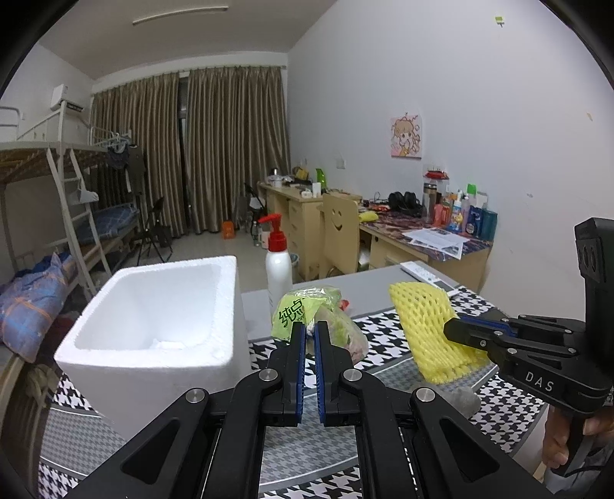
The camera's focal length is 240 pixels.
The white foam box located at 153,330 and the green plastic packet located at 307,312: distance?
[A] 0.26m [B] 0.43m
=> A
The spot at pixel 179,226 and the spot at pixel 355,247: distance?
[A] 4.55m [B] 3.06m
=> B
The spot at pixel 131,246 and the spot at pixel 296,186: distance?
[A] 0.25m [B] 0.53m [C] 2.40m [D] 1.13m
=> C
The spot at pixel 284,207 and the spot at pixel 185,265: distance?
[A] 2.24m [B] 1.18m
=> A
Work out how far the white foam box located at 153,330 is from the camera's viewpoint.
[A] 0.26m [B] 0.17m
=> A
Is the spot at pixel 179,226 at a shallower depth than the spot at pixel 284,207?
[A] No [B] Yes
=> A
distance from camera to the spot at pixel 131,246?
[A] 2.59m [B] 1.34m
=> A
